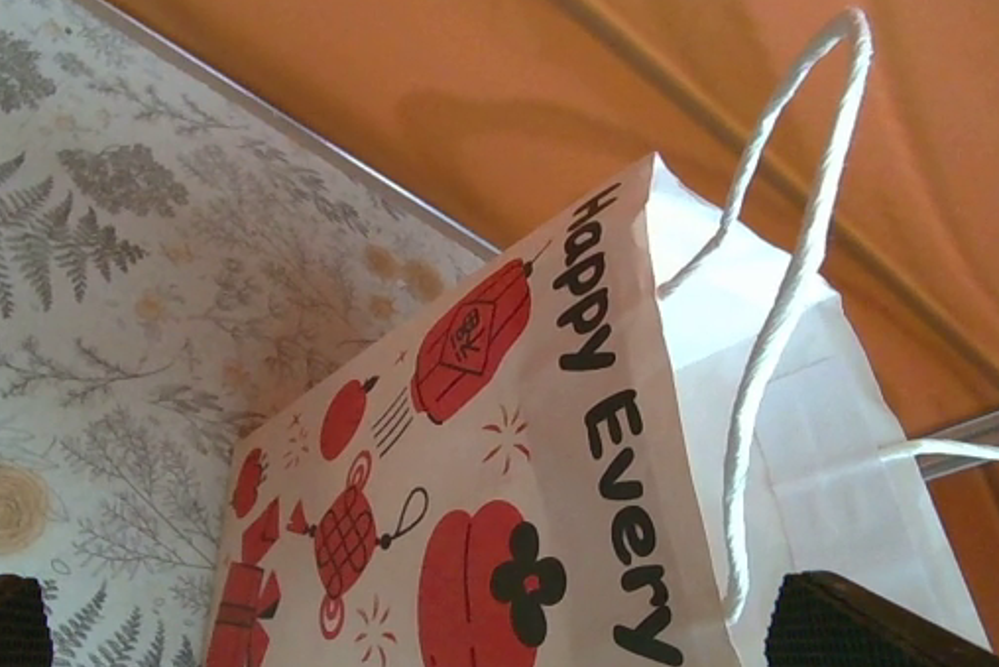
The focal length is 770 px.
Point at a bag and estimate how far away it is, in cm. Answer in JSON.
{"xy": [470, 622], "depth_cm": 21.2}
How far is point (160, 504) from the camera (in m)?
0.367
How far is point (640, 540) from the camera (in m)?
0.171
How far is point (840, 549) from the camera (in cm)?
25.5
